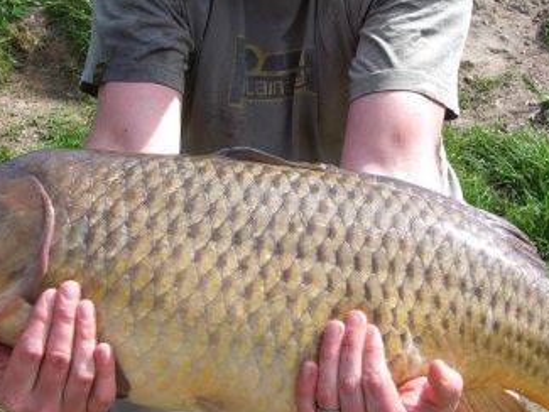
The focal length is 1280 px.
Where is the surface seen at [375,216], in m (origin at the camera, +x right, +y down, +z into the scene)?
(0.14, 0.01, 1.74)

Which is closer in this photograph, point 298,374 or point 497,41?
point 298,374

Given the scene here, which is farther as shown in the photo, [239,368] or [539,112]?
[539,112]

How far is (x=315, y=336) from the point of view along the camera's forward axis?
5.62 feet

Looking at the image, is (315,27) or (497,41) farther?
(497,41)

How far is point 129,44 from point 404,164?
20.7 inches

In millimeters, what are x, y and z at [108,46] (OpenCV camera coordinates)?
(-287, -277, 2225)

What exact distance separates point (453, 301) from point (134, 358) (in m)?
0.44

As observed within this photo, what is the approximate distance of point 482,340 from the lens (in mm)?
1775

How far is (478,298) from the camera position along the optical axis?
176cm

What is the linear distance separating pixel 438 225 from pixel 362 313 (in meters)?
0.16

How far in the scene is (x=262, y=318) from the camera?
67.1 inches

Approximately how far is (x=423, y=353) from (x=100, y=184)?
0.49 meters

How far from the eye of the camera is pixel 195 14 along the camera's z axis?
2.28 m

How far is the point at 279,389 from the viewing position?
175 centimetres

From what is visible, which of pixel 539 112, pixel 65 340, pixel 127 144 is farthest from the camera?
pixel 539 112

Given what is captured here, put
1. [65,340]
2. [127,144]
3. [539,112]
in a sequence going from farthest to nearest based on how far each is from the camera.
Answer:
[539,112] > [127,144] > [65,340]

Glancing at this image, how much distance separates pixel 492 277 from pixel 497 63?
11.8ft

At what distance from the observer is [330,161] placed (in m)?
2.39

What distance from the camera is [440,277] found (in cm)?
173

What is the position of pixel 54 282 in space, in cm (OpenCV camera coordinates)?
(-29, 10, 171)

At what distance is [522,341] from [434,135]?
454mm

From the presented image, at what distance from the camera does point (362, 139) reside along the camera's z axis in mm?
2063
